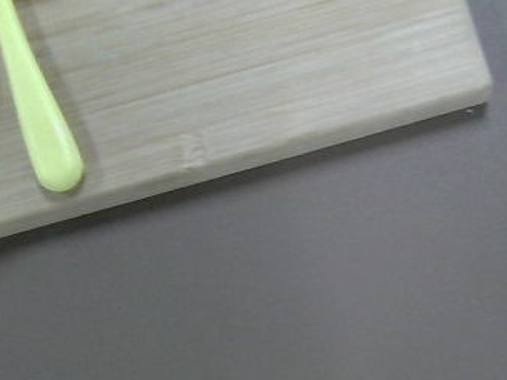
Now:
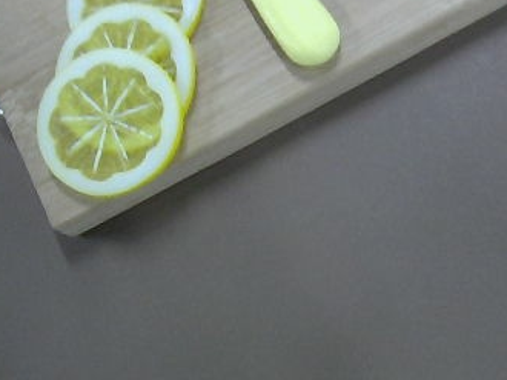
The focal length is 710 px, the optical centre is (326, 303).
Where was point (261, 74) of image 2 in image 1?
[17, 186]
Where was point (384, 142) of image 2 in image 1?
[113, 260]
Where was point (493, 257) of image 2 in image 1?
[172, 375]
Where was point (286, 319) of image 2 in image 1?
out of view
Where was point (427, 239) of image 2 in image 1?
[125, 348]
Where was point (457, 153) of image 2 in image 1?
[166, 283]
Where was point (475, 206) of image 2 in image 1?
[169, 331]
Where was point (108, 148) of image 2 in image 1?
out of view
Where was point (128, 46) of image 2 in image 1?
out of view
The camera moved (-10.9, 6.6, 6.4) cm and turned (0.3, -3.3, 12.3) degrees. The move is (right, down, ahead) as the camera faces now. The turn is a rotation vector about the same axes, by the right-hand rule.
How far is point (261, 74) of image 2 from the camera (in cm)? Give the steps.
Same point in image 1: (17, 186)
Lens distortion: small
Without the rotation = (17, 186) rotated by (-0.3, 3.3, -12.3) degrees = (48, 255)
Shift in x = 48 - 261 = -213 px
Pixels from centre = 48 - 326 = -278 px
Depth = (focal length * move right - pixels from centre * move ahead) / shift = (710 * (-10.9) - (-278) * 6.4) / (-213) = (-7739 - (-1779.2)) / (-213) = -5959.8 / (-213) = 28.0 cm
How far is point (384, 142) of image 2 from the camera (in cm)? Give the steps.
Same point in image 1: (113, 260)
Lens distortion: small
Without the rotation = (113, 260) rotated by (-0.3, 3.3, -12.3) degrees = (153, 306)
Shift in x = 153 - 384 = -231 px
Pixels from centre = 153 - 326 = -173 px
Depth = (focal length * move right - pixels from centre * move ahead) / shift = (710 * (-10.9) - (-173) * 6.4) / (-231) = (-7739 - (-1107.2)) / (-231) = -6631.8 / (-231) = 28.7 cm
